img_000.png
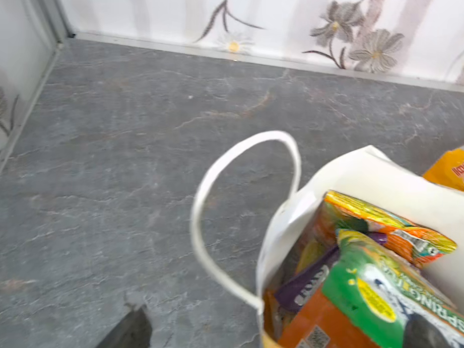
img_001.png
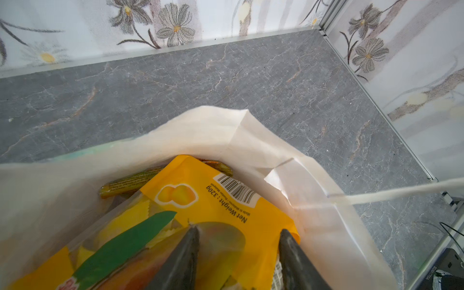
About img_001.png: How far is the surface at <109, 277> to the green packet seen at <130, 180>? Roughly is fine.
8 centimetres.

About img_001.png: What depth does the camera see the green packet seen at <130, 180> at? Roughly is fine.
15 centimetres.

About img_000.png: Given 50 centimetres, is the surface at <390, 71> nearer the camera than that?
No.

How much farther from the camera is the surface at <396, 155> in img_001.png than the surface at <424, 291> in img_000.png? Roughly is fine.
24 centimetres.

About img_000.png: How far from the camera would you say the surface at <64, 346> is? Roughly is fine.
42 centimetres.

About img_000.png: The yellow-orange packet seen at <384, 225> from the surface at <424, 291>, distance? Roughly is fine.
6 centimetres.

